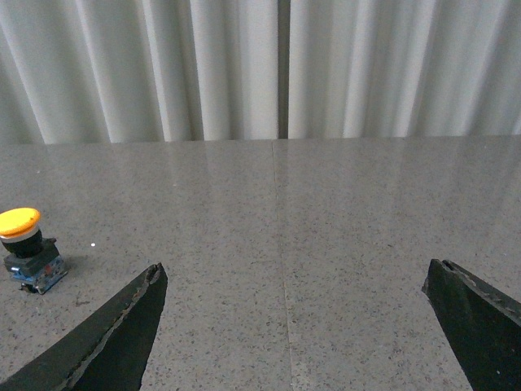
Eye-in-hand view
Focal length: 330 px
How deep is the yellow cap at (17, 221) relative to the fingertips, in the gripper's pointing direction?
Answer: 15.0 cm
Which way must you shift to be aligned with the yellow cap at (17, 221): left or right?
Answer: left
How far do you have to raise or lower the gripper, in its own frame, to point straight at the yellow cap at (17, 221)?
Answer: down 8.4 cm
